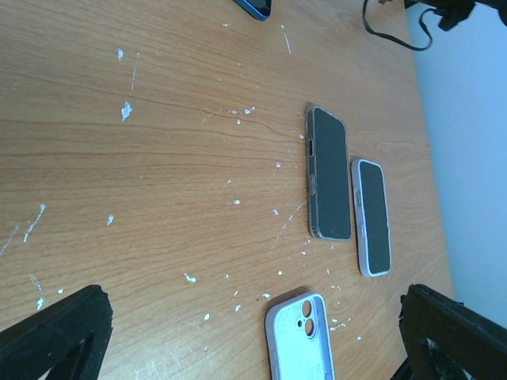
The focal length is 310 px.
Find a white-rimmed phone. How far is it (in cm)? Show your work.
Position in the image: (372, 218)
Edges: (367, 160), (376, 276)
Size in the image = √((376 - 367)² + (276 - 160)²) = 116 px
Actual size ≈ 15.2 cm
Depth = focal length · actual size / size in the image = 310 · 15.2 / 116 = 40.6 cm
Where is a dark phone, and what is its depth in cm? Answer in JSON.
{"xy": [329, 175], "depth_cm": 34.6}
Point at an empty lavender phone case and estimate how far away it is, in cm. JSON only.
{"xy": [306, 341], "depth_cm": 29.1}
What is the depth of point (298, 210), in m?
0.316
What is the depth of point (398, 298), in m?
0.460
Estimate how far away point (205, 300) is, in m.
0.223
